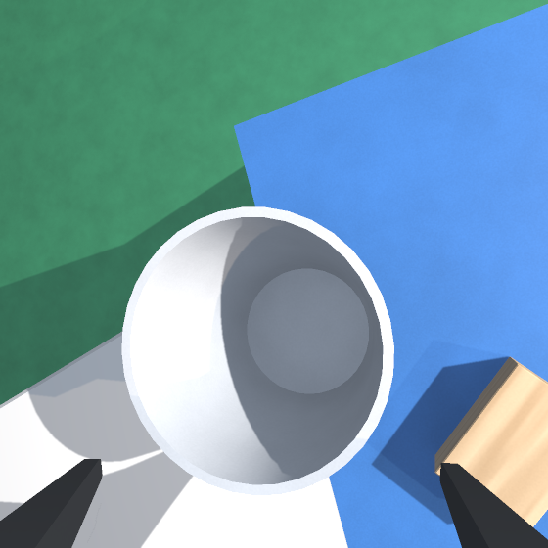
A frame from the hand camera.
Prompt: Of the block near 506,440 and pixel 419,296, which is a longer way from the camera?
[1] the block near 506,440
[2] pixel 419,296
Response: [2] pixel 419,296

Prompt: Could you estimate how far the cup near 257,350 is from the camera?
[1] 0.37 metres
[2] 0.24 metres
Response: [2] 0.24 metres

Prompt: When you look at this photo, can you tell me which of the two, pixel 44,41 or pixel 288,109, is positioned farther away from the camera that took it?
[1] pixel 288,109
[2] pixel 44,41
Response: [2] pixel 44,41

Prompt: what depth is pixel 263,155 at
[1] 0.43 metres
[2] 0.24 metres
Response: [2] 0.24 metres

